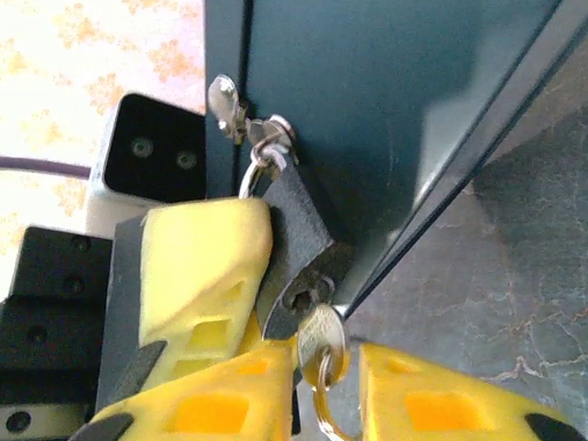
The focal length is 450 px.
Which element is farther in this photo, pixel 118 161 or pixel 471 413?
pixel 118 161

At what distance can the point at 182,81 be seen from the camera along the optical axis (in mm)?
630

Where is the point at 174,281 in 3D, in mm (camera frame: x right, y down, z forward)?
(-27, 14, 106)

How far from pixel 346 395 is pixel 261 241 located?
0.256m

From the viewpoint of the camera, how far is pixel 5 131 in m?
0.599

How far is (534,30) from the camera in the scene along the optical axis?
0.057m

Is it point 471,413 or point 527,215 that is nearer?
point 471,413

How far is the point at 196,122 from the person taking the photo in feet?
0.631

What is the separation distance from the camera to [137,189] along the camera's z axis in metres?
0.177

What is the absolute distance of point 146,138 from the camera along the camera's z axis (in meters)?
0.181

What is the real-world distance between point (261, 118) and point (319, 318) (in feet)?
0.192

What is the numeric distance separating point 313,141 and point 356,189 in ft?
0.056

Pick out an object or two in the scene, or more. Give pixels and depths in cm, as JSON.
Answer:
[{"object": "small key", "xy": [321, 335], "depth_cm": 9.7}, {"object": "dark padlock", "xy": [296, 225], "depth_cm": 9.9}]

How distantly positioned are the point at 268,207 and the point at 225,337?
0.034 meters

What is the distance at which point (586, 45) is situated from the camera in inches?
7.33

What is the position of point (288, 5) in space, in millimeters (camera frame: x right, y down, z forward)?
(-1, -47, 96)

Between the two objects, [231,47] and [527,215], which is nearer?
[231,47]

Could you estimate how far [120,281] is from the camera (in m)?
0.127
